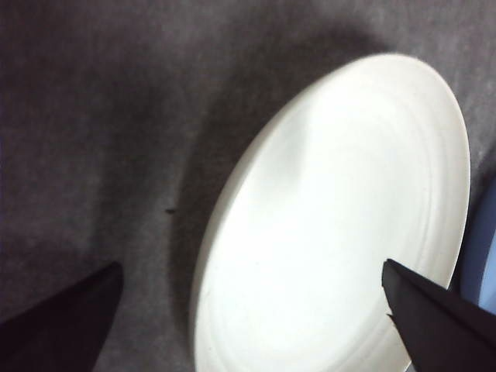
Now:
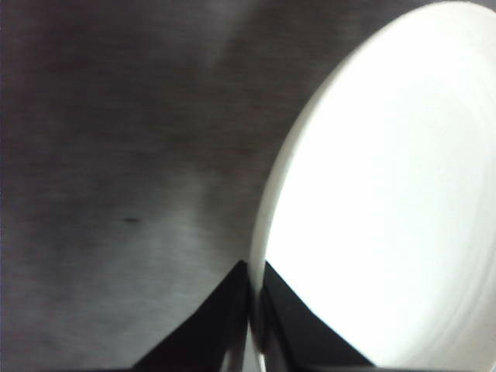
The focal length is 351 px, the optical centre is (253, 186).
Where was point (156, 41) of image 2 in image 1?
[199, 21]
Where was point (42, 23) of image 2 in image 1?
out of view
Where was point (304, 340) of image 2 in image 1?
on the gripper
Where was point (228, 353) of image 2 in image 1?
on the gripper
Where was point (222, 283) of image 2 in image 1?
on the gripper
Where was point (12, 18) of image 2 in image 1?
out of view
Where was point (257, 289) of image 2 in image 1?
on the gripper
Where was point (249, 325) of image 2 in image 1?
on the gripper
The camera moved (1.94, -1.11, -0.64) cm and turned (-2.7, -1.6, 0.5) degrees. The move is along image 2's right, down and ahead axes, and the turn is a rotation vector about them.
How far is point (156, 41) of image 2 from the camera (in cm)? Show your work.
Same point in image 1: (199, 21)
Lens distortion: small
Corrected for the turn = (199, 21) rotated by (2.7, 1.6, -0.5) degrees = (206, 1)
Parallax in x = 206 - 156 = 50 px
Pixels from centre = 206 - 253 = -47 px
Depth = (focal length * move right - pixels from centre * move ahead) / parallax = (351 * 1.94 - (-47) * (-0.64)) / 50 = (680.94 - 30.08) / 50 = 650.86 / 50 = 13.0 cm
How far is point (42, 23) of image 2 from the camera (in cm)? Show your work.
Same point in image 1: out of view, so can't triangulate
Estimated depth ~ 10.8 cm
